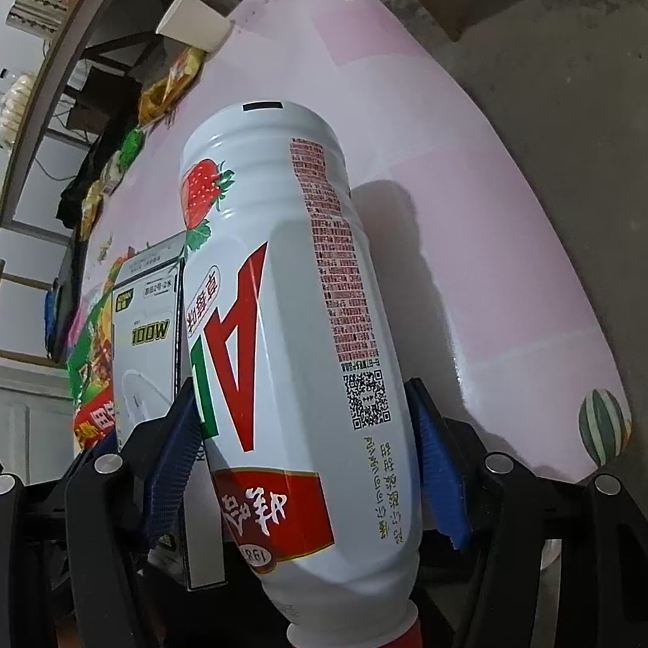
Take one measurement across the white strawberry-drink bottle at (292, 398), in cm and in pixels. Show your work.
Actual size ≈ 5.4 cm
Edge pixels: (200, 417), (400, 377)
Size in the image = √((400 − 200)² + (417 − 377)²) = 204 px
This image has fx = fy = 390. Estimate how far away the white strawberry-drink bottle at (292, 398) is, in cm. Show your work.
Distance = focal length × actual size / size in the image = 390 × 5.4 / 204 = 10.3 cm
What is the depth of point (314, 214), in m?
0.108
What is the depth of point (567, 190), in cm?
52.3
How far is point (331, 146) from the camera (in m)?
0.131
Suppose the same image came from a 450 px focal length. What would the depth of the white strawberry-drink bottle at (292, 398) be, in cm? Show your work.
Distance = focal length × actual size / size in the image = 450 × 5.4 / 204 = 11.9 cm
